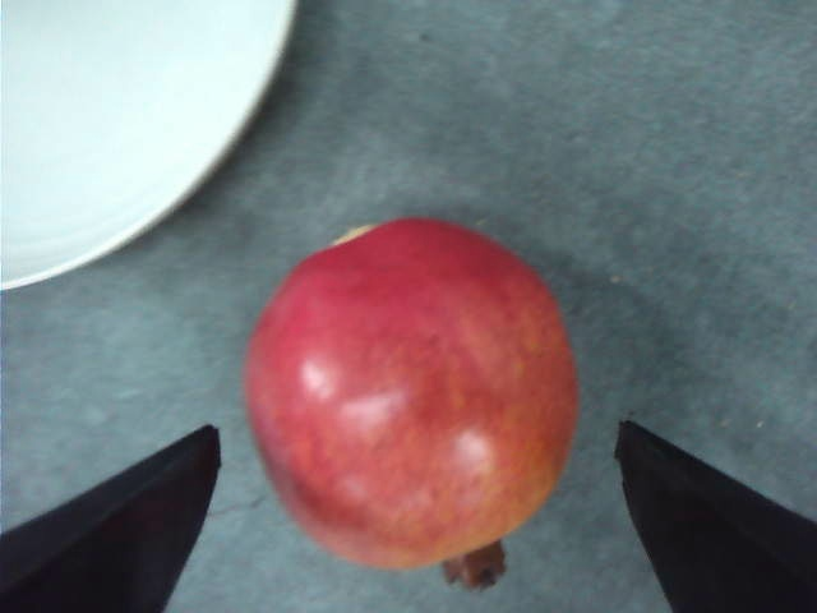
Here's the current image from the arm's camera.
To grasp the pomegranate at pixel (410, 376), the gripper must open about 0.073 m.
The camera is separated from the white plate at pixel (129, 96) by 0.187 m.
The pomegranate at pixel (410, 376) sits 0.105 m from the camera.
